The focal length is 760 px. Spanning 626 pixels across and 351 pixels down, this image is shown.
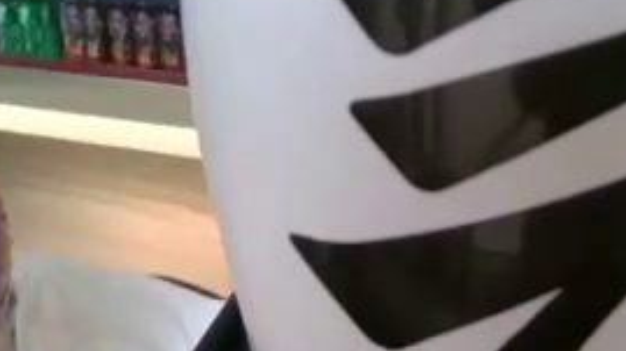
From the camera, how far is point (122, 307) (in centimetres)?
45.3

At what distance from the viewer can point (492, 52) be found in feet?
0.166

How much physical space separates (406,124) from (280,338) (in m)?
0.026

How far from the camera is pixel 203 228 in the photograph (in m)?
0.632

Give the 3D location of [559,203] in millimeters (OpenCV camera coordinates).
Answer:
(18, 2, 53)

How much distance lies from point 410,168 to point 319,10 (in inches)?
0.49

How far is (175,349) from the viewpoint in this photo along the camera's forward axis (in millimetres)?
453

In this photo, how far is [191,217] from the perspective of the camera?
2.084ft

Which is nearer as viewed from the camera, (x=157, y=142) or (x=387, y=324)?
(x=387, y=324)

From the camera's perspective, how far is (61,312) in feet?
1.456

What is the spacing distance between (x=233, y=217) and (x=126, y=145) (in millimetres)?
460

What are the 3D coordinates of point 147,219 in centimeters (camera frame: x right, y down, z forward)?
(-12.9, 3.7, 65.6)

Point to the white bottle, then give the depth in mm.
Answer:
[578, 252], 54 mm

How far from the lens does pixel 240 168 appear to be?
0.215 ft

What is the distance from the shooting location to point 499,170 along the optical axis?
0.174ft

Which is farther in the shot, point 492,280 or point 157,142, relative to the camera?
point 157,142

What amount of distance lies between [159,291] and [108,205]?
0.232 m
